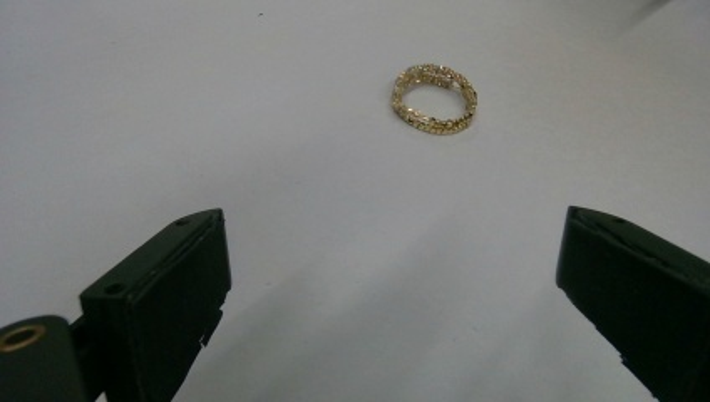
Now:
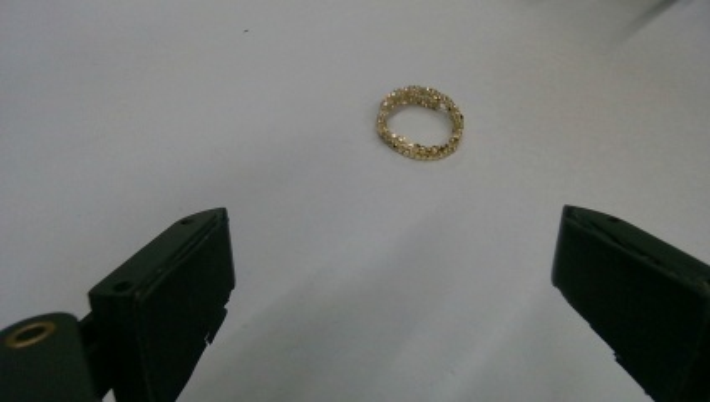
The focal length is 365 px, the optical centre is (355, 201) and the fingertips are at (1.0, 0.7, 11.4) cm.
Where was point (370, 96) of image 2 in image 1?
[384, 74]
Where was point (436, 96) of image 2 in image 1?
[449, 74]
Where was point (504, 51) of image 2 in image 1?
[514, 35]
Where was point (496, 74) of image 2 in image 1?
[507, 56]
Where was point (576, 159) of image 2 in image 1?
[589, 136]
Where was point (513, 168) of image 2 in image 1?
[526, 143]
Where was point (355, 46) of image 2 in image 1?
[368, 28]
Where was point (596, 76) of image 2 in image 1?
[604, 60]
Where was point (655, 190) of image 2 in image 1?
[667, 165]
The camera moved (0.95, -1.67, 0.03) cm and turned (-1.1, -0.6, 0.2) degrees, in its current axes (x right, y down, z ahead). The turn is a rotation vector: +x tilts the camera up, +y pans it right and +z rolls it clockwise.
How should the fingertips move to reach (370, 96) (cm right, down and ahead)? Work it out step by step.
Match in image 1: (384, 74)
Lens distortion: small
With the camera's turn undone = (384, 74) rotated by (1.1, 0.6, -0.2) degrees = (388, 66)
Parallax in y = 66 - 96 = -30 px
Pixels from centre = 66 - 201 = -135 px
Depth = (focal length · move down - pixels from centre · move ahead) / parallax = (365 · (-1.67) - (-135) · 0.03) / (-30) = (-609.55 - (-4.05)) / (-30) = -605.5 / (-30) = 20.2 cm
Right of the camera = (x - centre x) · depth / focal length = (370 - 355) · 20.2 / 365 = 0.8 cm
Down from the camera = (y - centre y) · depth / focal length = (96 - 201) · 20.2 / 365 = -5.8 cm
Offset = (right, down, depth) - fingertips = (0.8, -5.8, 20.2) - (1.0, 0.7, 11.4) = (-0.2, -6.5, 8.8) cm
Between the fingers? no
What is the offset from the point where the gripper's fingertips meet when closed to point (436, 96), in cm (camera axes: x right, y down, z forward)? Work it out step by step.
Match in image 1: (449, 74)
Lens distortion: small
With the camera's turn undone = (449, 74) rotated by (1.1, 0.6, -0.2) degrees = (453, 65)
Parallax in y = 65 - 96 = -31 px
Pixels from centre = 65 - 201 = -136 px
Depth = (focal length · move down - pixels from centre · move ahead) / parallax = (365 · (-1.67) - (-136) · 0.03) / (-31) = (-609.55 - (-4.08)) / (-31) = -605.47 / (-31) = 19.5 cm
Right of the camera = (x - centre x) · depth / focal length = (436 - 355) · 19.5 / 365 = 4.3 cm
Down from the camera = (y - centre y) · depth / focal length = (96 - 201) · 19.5 / 365 = -5.6 cm
Offset = (right, down, depth) - fingertips = (4.3, -5.6, 19.5) - (1.0, 0.7, 11.4) = (3.3, -6.3, 8.1) cm
Between the fingers? no
